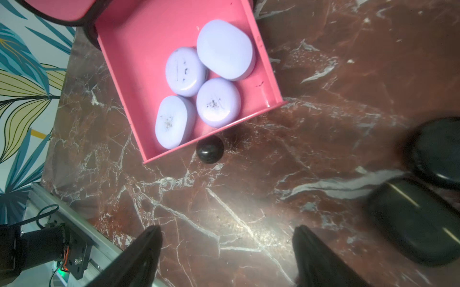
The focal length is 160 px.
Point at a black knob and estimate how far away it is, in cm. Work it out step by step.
Location: (209, 146)
Edges: (198, 156), (223, 144)
Apparent size = √((223 − 198)² + (156 − 144)²) = 28 px
Physical size ≈ 2.9 cm
Distance from the camera = focal length × physical size ÷ apparent size = 160 × 2.9 ÷ 28 = 16.6 cm
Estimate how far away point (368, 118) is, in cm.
15.1
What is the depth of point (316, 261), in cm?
7.3
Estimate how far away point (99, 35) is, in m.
0.193
